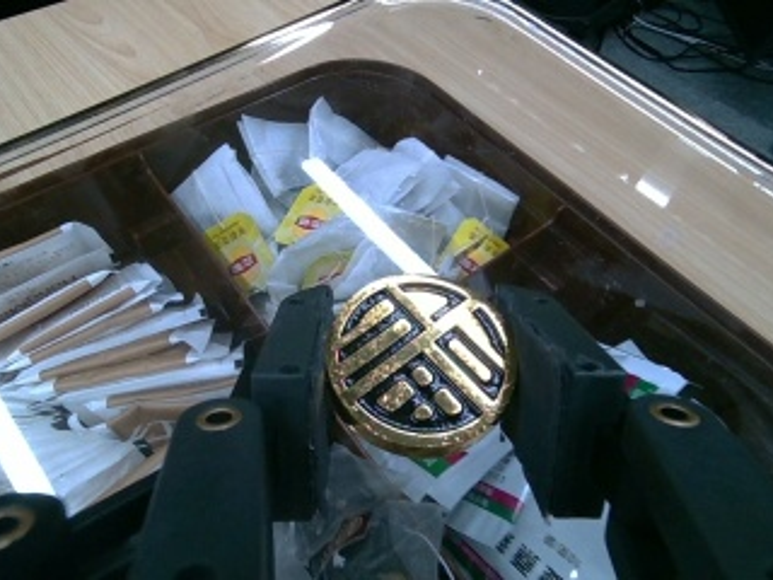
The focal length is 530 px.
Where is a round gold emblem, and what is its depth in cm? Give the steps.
Pixel: (421, 368)
Edges: (421, 276), (421, 455)
Apparent size = 455 − 276 = 179 px
Physical size ≈ 3.2 cm
Depth = focal length × physical size ÷ apparent size = 530 × 3.2 ÷ 179 = 9.5 cm
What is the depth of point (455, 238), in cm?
23.0
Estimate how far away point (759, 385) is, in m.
0.177
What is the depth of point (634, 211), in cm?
29.1
